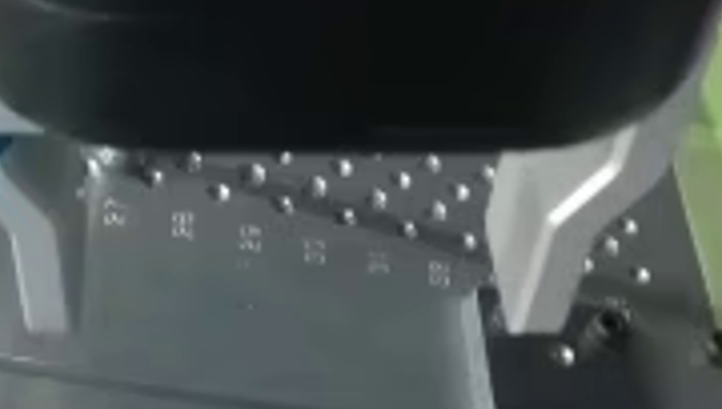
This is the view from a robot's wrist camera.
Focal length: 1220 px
- I'd like to know how much farther point column 411, row 362 is than point column 278, row 10 from where the camera is.
- 261mm.
- Say the depth of point column 695, row 354.
- Somewhere near 388mm.
- Please determine whether point column 206, row 402 is closer to the camera than point column 379, row 250. Reply YES or NO.
- YES.
- When you look at this photo, can you tell me which of the two, point column 10, row 350 or point column 258, row 230, is positioned farther away from the camera that took it?
- Looks like point column 258, row 230.
- dist point column 379, row 250 to point column 411, row 362?
- Close to 39mm.
- I'd like to know the distance between point column 10, row 350 and point column 695, row 354.
- Somewhere around 209mm.
